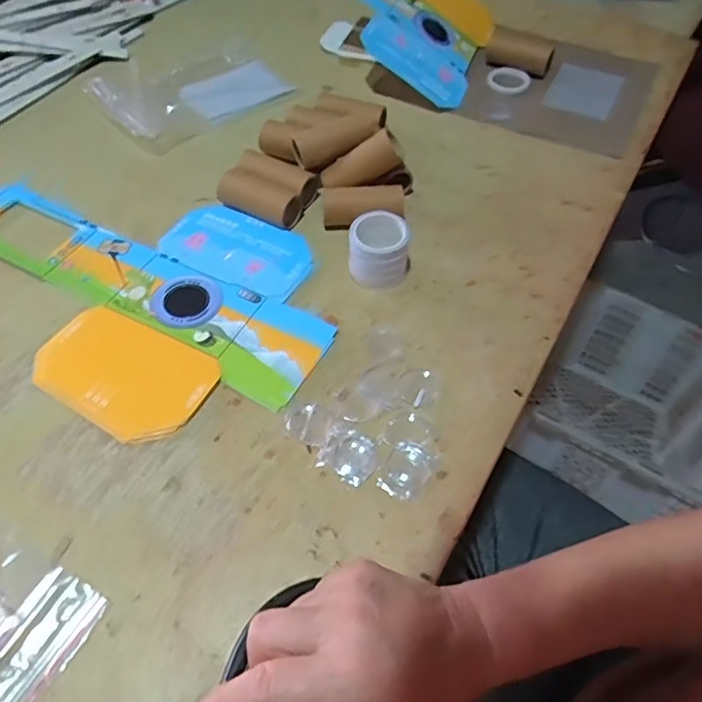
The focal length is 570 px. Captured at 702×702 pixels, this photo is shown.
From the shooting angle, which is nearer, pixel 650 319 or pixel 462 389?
pixel 462 389

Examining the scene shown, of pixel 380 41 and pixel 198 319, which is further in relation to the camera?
pixel 380 41

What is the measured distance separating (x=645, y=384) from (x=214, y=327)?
0.900m

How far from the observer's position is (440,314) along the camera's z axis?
0.467m

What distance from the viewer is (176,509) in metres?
0.372

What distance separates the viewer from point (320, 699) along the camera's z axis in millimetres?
259

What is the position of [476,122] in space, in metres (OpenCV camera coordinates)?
(0.134, -0.244, 0.612)

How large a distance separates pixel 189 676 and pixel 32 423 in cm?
20.3

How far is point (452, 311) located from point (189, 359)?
0.211 metres

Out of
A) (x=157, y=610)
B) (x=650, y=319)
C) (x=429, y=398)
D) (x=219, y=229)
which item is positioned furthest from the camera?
(x=650, y=319)

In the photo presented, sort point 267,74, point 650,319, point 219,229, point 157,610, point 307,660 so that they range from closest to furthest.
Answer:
1. point 307,660
2. point 157,610
3. point 219,229
4. point 267,74
5. point 650,319

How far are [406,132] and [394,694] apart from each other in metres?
0.518

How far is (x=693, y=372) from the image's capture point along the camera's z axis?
3.393 ft

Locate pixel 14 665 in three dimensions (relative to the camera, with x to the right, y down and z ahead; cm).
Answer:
(-18.7, 17.5, 32.0)

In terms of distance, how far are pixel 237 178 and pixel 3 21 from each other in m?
0.371

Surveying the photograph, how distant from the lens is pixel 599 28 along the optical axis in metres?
0.768

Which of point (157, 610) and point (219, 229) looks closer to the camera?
point (157, 610)

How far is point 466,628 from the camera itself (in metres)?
0.298

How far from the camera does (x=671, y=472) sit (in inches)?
35.58

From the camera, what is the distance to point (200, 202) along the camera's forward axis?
0.539 m

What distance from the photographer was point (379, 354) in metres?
0.437

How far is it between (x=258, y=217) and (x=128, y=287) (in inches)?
5.10

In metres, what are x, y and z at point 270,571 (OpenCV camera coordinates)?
(-0.049, 0.134, 0.349)
